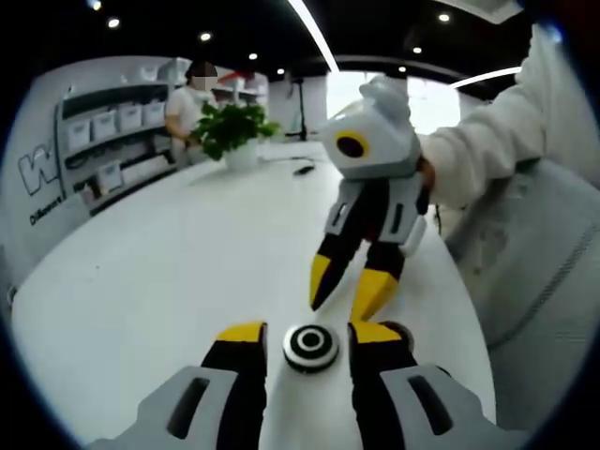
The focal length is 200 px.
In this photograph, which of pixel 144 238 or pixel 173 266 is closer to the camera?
pixel 173 266

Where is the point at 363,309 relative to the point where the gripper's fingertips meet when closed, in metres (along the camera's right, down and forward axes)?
(0.038, -0.002, 0.013)

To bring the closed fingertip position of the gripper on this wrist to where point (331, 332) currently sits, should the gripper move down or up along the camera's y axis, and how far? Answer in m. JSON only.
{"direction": "down", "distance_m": 0.021}

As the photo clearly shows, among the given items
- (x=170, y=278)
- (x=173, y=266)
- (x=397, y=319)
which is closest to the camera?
(x=397, y=319)

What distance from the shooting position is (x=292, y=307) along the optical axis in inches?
7.21

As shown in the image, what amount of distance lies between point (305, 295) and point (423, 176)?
158 millimetres

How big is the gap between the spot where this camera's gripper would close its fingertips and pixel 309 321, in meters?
0.058

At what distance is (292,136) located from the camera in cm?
194.5

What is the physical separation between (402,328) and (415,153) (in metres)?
0.144

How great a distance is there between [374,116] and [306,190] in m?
0.353

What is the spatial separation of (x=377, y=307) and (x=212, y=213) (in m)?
0.374

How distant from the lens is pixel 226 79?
2.658 m

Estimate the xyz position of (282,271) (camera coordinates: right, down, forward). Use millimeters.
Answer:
(-25, 49, 230)

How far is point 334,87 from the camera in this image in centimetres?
381.1

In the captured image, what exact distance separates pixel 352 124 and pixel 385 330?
0.135m

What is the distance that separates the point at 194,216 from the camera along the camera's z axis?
15.32 inches

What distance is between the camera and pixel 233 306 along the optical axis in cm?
18.4

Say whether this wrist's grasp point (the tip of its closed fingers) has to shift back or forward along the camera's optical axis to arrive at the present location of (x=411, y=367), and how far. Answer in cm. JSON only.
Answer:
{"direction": "back", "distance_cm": 6.2}

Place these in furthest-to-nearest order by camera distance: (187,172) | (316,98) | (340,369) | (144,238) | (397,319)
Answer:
1. (316,98)
2. (187,172)
3. (144,238)
4. (397,319)
5. (340,369)

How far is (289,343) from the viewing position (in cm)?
12.9

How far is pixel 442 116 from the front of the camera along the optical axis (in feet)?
11.133

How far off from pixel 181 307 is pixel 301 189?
14.93 inches

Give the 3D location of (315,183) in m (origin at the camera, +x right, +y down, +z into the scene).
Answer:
(0.030, -0.124, 0.525)

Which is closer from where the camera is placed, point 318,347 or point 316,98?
point 318,347

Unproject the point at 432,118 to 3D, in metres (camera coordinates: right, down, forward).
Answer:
(3.083, -2.660, 3.506)

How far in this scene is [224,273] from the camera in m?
0.229

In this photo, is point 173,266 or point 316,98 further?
point 316,98
